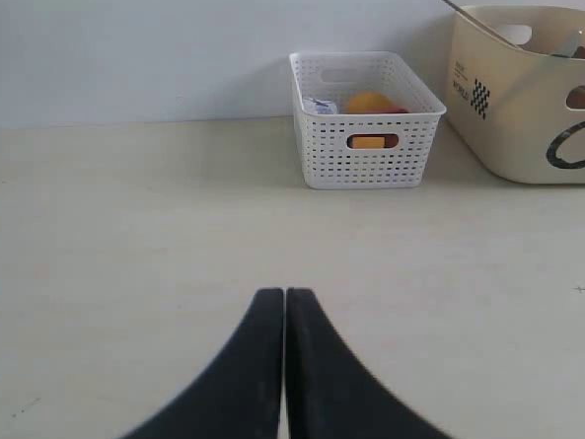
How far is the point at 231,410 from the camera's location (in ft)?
0.226

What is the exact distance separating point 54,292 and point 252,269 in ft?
0.518

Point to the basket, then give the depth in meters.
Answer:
[366, 117], 0.469 meters

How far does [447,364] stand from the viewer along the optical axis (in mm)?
341

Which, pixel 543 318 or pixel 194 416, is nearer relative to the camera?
pixel 194 416

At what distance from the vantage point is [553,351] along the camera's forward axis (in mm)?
353

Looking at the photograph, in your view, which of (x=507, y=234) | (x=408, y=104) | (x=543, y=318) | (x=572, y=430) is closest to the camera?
(x=572, y=430)

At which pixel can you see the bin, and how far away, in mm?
[529, 92], 482 mm

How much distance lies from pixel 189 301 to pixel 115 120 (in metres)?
0.360

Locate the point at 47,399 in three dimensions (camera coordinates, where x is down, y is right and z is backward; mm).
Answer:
(113, -155, -314)

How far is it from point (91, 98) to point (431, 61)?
1.524ft

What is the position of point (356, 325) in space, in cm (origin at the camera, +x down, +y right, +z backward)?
(7.8, 4.8, -36.8)

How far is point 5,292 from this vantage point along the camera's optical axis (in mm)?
390

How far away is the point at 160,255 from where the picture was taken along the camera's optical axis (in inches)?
16.90

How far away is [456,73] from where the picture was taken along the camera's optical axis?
2.055 ft

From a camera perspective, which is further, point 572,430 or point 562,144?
point 562,144

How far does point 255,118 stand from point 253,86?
0.046 meters

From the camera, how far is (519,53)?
1.547 feet

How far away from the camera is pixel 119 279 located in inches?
15.89
